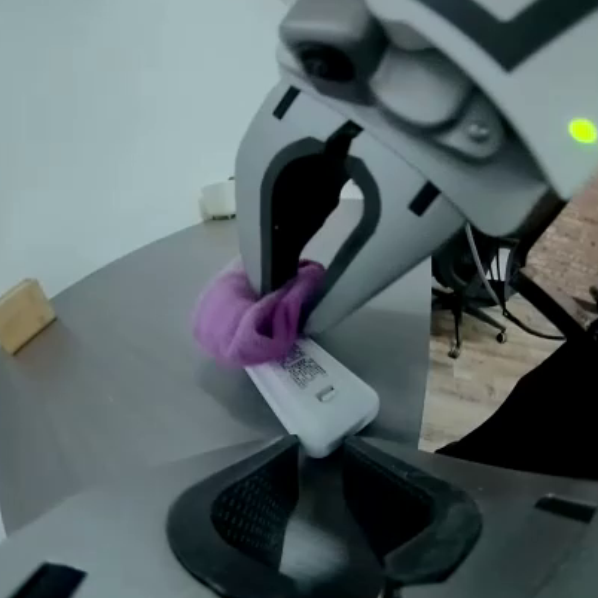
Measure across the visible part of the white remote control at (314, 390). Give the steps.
True span ~ 4.1 cm
Edges: (278, 418), (346, 367)
Span in the image = sqrt((346 - 278)**2 + (418 - 367)**2) = 85 px
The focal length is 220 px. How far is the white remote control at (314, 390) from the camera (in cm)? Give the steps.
Distance from the camera = focal length * true span / span in the image = 220 * 4.1 / 85 = 10.6 cm
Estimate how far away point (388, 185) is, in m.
0.084
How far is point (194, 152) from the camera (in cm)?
63.2
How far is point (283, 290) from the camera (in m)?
0.128
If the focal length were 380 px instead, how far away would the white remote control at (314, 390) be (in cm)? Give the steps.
Distance from the camera = focal length * true span / span in the image = 380 * 4.1 / 85 = 18.3 cm
